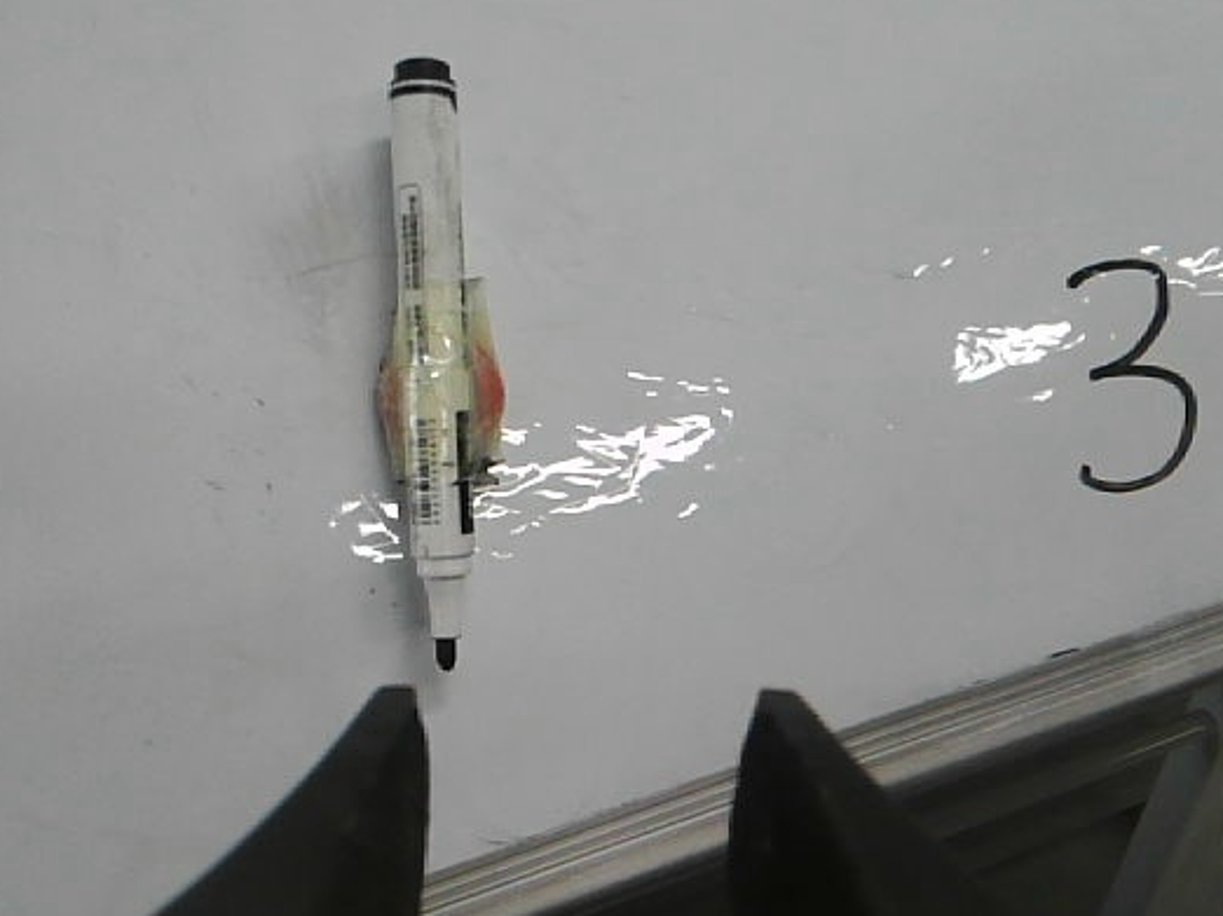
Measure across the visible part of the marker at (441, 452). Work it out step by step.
Actual size ≈ 13.4 cm
Edges: (441, 62), (441, 666)
Apparent size = 666 - 62 = 604 px
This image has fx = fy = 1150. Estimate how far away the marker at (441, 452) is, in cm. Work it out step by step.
Distance from the camera = focal length · actual size / apparent size = 1150 · 13.4 / 604 = 25.5 cm
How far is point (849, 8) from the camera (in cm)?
30.7
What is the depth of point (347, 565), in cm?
27.5
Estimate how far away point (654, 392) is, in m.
0.294
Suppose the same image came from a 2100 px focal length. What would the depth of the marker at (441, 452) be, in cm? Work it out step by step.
Distance from the camera = focal length · actual size / apparent size = 2100 · 13.4 / 604 = 46.6 cm
